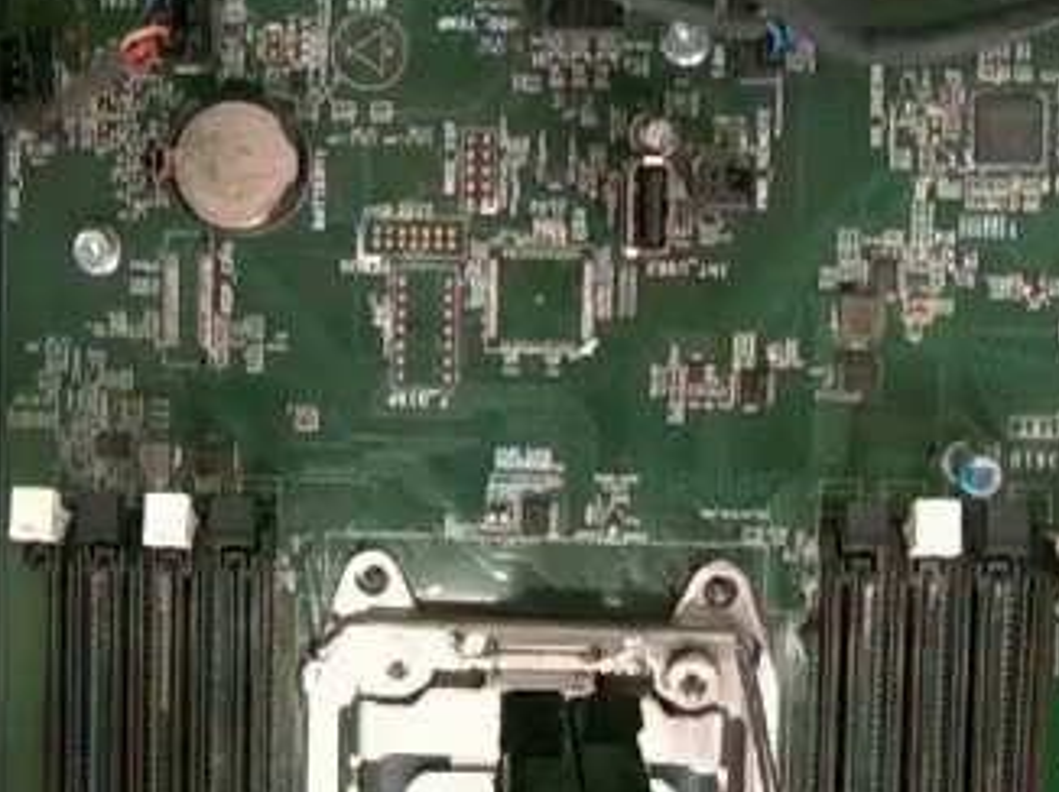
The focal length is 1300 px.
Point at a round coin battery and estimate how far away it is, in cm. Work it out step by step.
Position in the image: (235, 150)
Opposite edges: (170, 165), (303, 165)
Span in pixels = 303 − 170 = 133 px
Physical span ≈ 2.1 cm
Depth = focal length × physical span ÷ span in pixels = 1300 × 2.1 ÷ 133 = 20.5 cm
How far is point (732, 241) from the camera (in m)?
0.206
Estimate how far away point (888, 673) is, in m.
0.203
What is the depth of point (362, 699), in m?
0.203
